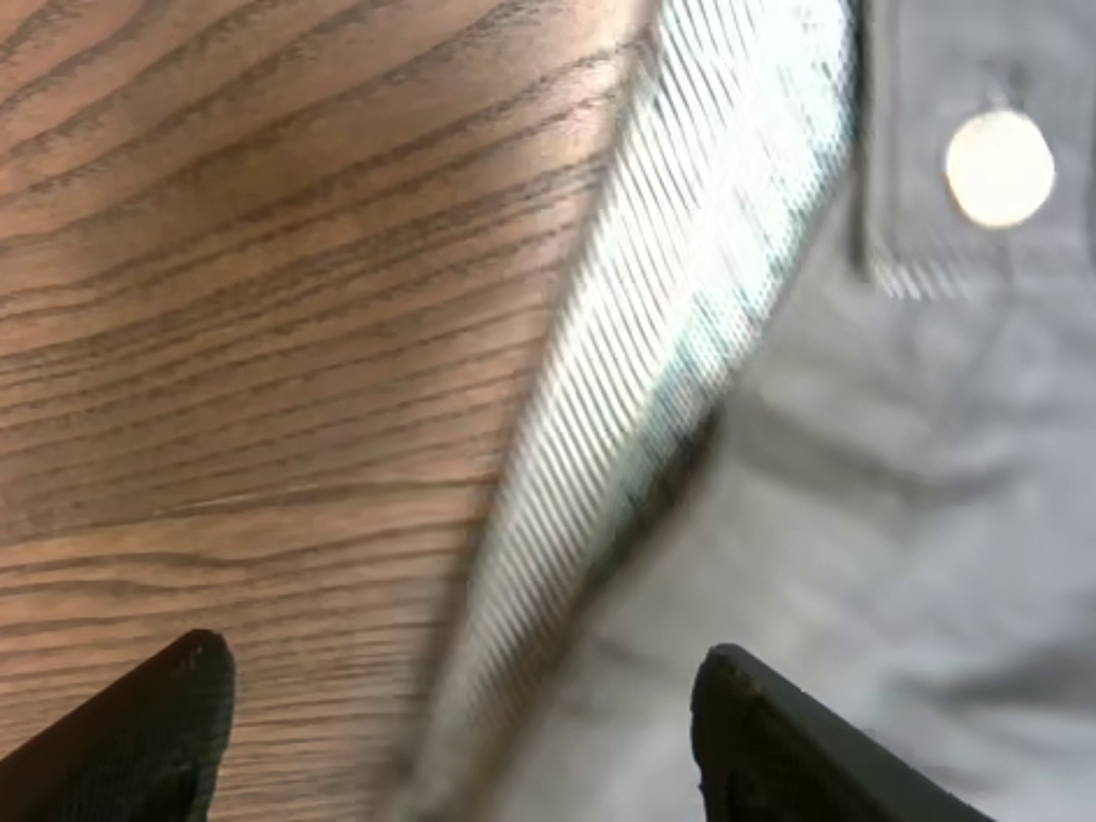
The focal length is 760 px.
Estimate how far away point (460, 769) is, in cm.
18.0
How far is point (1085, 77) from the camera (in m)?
0.128
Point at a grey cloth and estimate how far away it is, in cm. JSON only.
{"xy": [934, 535], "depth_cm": 15.7}
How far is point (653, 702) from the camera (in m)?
0.173
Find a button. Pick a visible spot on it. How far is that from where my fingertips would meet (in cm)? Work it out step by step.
Where the fingertips would meet: at (462, 673), depth ≈ 9.5 cm
Button: at (1001, 161), depth ≈ 13.3 cm
Forward = object depth - fingertip depth = 13.3 - 9.5 = 3.8 cm
Right of the fingertips ≈ 9.6 cm
Down from the fingertips ≈ -7.7 cm
Distance = √(forward² + right² + down²) = √(3.8² + 9.6² + (-7.7)²) = 12.9 cm
